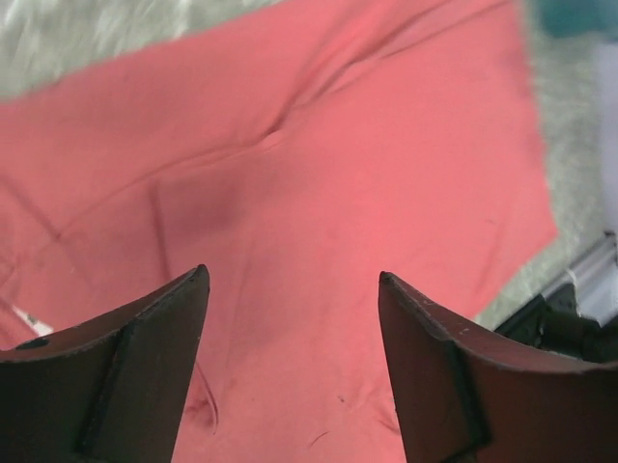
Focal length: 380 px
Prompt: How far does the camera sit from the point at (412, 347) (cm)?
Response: 9.9 cm

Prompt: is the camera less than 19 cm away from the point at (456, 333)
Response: yep

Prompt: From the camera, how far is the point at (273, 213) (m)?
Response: 0.306 m

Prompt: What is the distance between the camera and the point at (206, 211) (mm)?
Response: 275 mm

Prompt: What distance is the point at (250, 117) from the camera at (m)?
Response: 0.284 m

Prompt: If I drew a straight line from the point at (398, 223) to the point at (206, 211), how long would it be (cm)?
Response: 19.9 cm

